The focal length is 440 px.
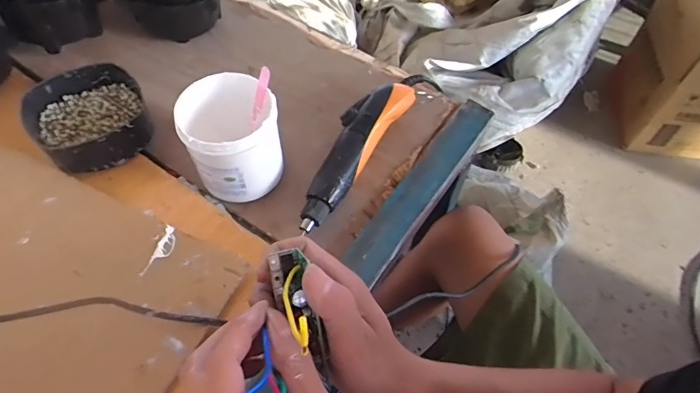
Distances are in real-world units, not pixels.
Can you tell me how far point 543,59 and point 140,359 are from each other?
1.37m

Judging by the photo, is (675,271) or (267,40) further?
(675,271)

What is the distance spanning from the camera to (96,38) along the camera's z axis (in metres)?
0.64

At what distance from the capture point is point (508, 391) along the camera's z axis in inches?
14.07

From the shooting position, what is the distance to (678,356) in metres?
1.29

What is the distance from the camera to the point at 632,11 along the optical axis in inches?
87.47

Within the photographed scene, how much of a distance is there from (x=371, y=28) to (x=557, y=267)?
1.05 meters

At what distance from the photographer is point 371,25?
5.383 ft

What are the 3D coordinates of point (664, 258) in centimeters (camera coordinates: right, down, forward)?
(103.2, 20.5, 145.8)

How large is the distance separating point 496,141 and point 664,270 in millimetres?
674

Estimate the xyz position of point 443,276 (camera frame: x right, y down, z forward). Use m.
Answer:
(0.137, 0.117, 0.652)

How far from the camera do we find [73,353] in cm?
38.2

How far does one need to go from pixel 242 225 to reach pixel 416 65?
107.2cm

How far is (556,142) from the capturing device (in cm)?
168.0

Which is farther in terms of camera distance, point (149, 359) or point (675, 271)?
point (675, 271)

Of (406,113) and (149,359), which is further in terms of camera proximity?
(406,113)

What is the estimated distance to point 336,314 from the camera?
0.27m

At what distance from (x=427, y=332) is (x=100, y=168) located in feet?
3.08

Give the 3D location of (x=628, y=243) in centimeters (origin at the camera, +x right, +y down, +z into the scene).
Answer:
(91.4, 15.5, 146.2)

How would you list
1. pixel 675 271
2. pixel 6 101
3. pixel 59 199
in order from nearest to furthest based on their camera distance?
pixel 59 199
pixel 6 101
pixel 675 271

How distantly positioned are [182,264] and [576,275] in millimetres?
1284

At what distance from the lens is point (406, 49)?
152.4 centimetres

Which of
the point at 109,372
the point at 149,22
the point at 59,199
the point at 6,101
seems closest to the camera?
the point at 109,372
